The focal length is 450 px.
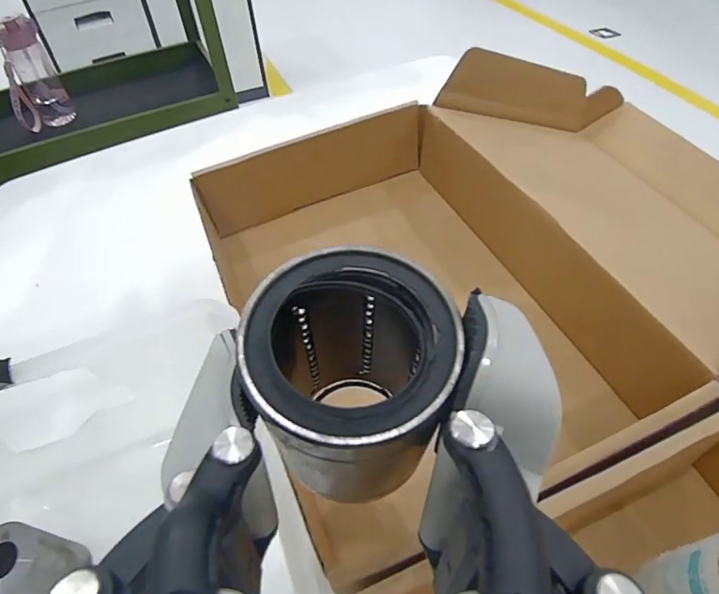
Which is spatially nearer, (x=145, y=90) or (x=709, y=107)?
(x=145, y=90)

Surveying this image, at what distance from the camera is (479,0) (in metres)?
2.552

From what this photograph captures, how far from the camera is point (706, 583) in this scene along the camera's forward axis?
147 mm

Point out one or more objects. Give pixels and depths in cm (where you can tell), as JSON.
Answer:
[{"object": "hollow metal cylinder bearing", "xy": [346, 408]}, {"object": "lug", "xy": [16, 561], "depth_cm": 21.5}]

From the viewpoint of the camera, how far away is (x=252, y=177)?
1.281 ft

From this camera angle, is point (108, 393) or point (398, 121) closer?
point (108, 393)

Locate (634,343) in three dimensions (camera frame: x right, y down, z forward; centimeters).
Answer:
(16.0, 2.7, 25.6)

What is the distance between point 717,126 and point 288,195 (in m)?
1.874

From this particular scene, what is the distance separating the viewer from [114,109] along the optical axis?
1025 mm

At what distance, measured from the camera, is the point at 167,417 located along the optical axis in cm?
28.6

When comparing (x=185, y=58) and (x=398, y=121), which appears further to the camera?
(x=185, y=58)

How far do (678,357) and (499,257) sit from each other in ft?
0.523

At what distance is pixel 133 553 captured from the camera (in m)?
0.074

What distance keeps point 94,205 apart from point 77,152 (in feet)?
1.707

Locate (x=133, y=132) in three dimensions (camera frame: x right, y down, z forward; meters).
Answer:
(-0.448, -0.322, 0.900)

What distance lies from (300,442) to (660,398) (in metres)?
0.242

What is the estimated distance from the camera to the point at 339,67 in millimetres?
2077

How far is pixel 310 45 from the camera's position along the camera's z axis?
89.11 inches
